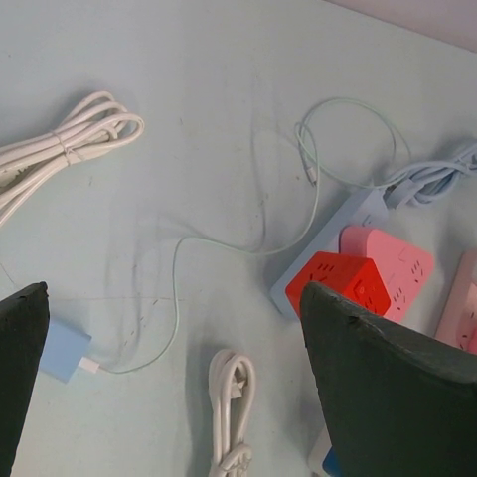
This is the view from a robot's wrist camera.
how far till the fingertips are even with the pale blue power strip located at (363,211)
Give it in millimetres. About 234 millimeters
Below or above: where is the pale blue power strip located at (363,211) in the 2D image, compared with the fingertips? Above
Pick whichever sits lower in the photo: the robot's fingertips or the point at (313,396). The point at (313,396)
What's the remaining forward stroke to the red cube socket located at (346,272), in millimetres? About 134 millimeters
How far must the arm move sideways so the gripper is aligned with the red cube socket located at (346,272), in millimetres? Right: 147 millimeters
